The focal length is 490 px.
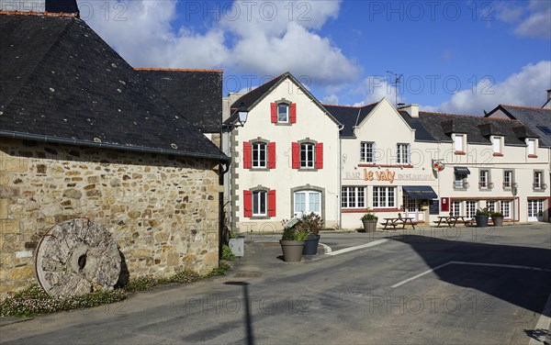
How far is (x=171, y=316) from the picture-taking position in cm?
850

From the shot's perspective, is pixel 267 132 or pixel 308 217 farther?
pixel 267 132

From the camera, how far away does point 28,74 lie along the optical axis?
10148mm

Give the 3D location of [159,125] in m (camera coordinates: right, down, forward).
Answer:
(-2.81, -1.15, 11.97)

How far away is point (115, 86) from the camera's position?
476 inches

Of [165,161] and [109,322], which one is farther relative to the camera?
[165,161]

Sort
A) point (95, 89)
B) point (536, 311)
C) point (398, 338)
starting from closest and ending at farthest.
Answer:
1. point (398, 338)
2. point (536, 311)
3. point (95, 89)

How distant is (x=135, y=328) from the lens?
7.66m

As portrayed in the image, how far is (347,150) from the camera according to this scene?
2925cm

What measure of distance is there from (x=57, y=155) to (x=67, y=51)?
3.36 meters

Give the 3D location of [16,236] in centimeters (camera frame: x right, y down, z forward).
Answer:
(-462, 114, 880)

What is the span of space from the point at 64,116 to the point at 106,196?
1.83 meters

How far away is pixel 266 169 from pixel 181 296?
1718cm

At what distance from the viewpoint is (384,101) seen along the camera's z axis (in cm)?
3042

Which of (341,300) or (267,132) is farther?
(267,132)

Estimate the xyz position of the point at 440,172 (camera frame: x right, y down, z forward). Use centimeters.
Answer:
(1063, -3, 3186)

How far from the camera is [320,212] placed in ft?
92.6

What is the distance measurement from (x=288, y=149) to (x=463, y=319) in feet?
65.0

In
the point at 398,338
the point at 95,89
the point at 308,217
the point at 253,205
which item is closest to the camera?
the point at 398,338

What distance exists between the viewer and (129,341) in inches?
276

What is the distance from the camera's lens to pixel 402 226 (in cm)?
3003

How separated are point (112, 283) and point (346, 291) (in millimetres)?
4884

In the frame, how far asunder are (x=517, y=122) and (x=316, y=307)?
33.6 metres
